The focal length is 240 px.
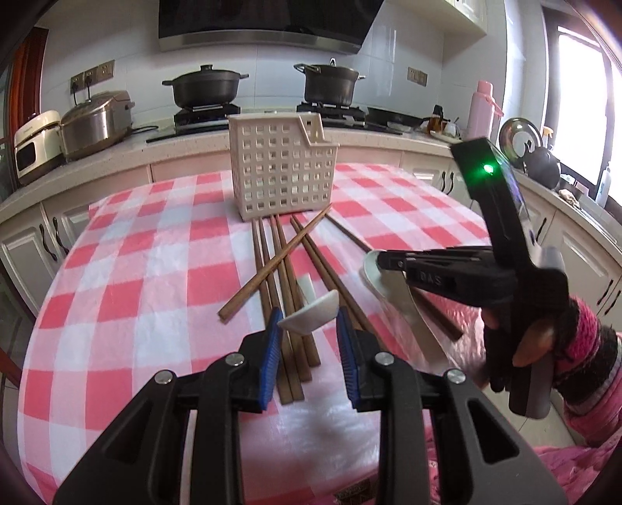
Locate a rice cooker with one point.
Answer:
(95, 122)

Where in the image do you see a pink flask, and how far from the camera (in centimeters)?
(482,107), 75.7 centimeters

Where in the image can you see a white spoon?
(311, 315)

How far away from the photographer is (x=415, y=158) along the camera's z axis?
0.737m

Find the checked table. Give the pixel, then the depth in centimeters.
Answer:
[136, 279], 22.3 centimeters

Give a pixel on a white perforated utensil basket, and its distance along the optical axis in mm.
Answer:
(282, 169), 311 mm

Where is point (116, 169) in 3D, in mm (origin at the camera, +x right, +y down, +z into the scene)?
(-448, -200, 393)

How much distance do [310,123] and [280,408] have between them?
39.1 cm

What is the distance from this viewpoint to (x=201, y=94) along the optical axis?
556mm

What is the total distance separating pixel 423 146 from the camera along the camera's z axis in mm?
696

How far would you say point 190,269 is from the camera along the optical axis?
0.247 m

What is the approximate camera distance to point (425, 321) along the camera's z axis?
0.205m

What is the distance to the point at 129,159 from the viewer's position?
39.8cm

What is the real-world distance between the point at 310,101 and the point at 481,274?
2.919ft

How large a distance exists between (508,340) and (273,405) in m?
0.177

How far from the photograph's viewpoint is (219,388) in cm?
6.1

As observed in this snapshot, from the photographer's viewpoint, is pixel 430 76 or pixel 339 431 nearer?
pixel 339 431

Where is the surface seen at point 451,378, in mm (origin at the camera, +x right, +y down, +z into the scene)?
(46, 40, 61)

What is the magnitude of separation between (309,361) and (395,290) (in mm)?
118

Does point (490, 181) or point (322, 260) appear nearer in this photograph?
point (490, 181)

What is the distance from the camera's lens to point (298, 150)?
0.301m

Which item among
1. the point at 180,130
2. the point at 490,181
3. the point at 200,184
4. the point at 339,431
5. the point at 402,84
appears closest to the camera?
the point at 490,181
